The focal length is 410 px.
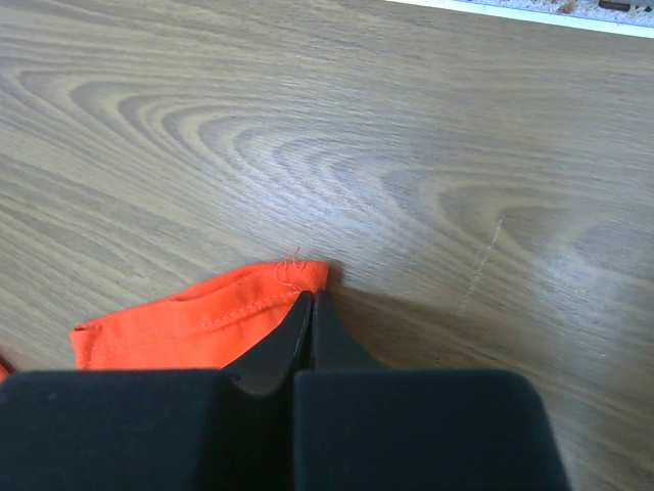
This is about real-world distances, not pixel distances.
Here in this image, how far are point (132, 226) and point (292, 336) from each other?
13.1 centimetres

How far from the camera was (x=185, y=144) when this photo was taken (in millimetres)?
179

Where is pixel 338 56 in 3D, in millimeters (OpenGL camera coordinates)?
(4, 71, -149)

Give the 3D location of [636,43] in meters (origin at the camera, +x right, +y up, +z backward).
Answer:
(0.088, 0.059, -0.115)

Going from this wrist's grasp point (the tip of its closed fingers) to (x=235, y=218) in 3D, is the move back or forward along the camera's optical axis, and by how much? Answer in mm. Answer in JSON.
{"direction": "forward", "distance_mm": 22}

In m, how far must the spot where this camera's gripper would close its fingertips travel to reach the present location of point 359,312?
0.017

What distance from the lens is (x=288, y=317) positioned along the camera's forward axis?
11.8cm

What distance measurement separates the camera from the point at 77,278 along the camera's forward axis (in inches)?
8.36

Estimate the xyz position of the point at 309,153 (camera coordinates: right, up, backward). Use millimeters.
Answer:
(-8, 36, -156)

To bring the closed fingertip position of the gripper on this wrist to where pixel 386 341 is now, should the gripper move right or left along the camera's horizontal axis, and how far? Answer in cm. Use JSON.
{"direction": "right", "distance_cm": 2.6}

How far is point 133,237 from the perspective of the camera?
194mm

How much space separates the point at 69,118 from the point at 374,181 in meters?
0.169

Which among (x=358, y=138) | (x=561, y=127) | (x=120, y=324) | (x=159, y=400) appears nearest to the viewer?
(x=159, y=400)

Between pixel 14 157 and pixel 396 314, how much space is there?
9.15 inches

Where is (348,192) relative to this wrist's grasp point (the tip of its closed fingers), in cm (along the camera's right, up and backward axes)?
(1.3, 4.0, -0.1)

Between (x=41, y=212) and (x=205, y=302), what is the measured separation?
12.4cm

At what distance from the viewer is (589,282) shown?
0.122 metres

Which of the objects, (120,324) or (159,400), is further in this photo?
(120,324)

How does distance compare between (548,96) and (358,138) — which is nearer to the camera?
(548,96)

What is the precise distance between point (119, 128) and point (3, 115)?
94 mm

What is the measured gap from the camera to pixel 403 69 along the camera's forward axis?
140 millimetres

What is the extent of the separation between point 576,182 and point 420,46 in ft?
0.223

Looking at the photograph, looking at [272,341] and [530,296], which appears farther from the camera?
[530,296]

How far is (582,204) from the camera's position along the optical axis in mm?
122

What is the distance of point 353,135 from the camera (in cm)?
14.9

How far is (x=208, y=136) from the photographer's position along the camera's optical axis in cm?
17.4

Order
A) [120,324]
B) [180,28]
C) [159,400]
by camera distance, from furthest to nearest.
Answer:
[120,324], [180,28], [159,400]
